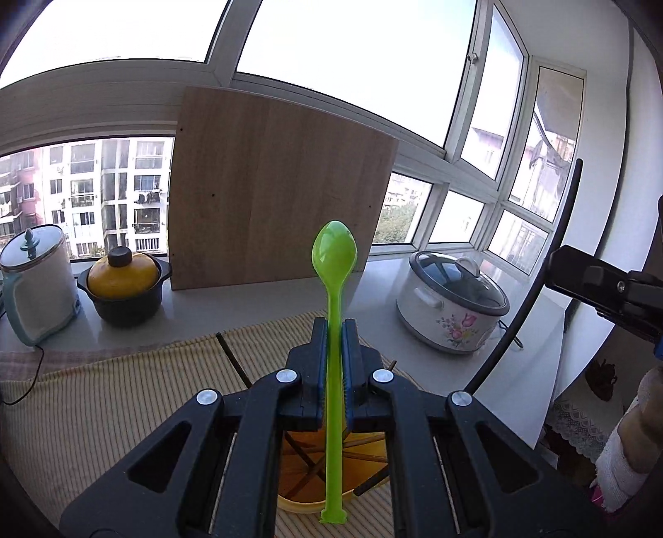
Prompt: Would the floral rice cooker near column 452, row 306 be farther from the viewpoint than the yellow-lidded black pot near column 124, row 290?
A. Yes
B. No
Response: A. Yes

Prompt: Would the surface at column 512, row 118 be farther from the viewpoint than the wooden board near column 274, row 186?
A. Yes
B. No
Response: A. Yes

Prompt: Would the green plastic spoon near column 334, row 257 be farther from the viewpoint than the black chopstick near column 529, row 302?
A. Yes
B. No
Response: A. Yes

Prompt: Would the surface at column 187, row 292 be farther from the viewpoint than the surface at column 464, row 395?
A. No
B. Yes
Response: B. Yes

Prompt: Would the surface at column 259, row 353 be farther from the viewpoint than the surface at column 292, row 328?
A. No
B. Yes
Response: A. No

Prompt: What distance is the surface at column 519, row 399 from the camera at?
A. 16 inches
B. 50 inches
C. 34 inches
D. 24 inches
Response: A. 16 inches

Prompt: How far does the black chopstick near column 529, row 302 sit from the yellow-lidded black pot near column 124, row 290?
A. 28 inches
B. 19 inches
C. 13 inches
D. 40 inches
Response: B. 19 inches

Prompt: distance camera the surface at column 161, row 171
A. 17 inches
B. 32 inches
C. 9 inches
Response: A. 17 inches

